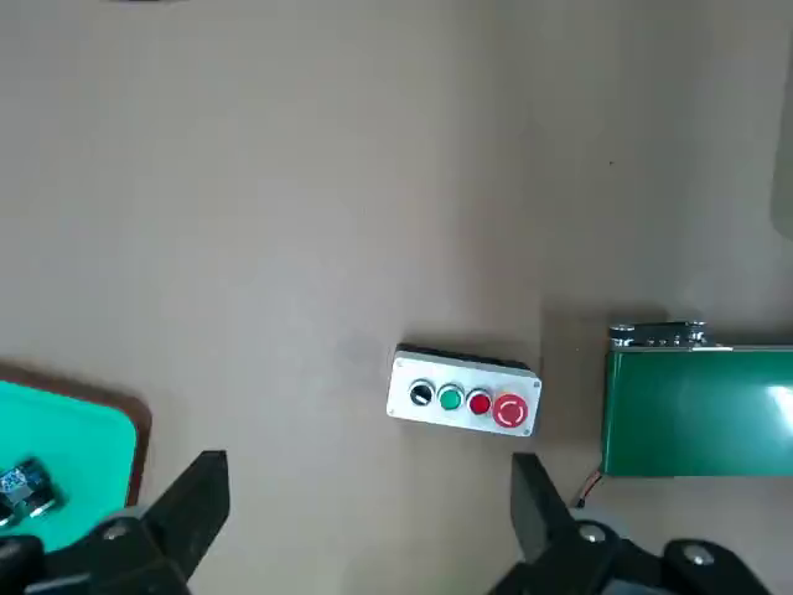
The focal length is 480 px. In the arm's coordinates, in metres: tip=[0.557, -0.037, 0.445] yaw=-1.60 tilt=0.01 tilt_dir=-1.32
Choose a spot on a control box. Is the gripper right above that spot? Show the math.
Control box: at (462, 397)
Spot straight below the gripper: (394, 300)
Offset right in the image ≈ 0.077 m
Offset up in the image ≈ -0.102 m
Image right, in the arm's axes = (cos(yaw), sin(yaw)) = (cos(-1.60), sin(-1.60)) = (-0.029, -1.000)
Image up, in the arm's axes = (-sin(yaw), cos(yaw)) = (1.000, -0.029)
Move = offset right × image right + offset up × image up = 0.077 × (-0.029, -1.000) + (-0.102) × (1.000, -0.029) = (-0.104, -0.074) m
New position = tip + move = (0.557, -0.037) + (-0.104, -0.074) = (0.453, -0.111) m
Length of the move = √((-0.104)² + (-0.074)²) = 0.128 m
Lined up (within 0.02 m)? 0.128 ≥ 0.02, so no
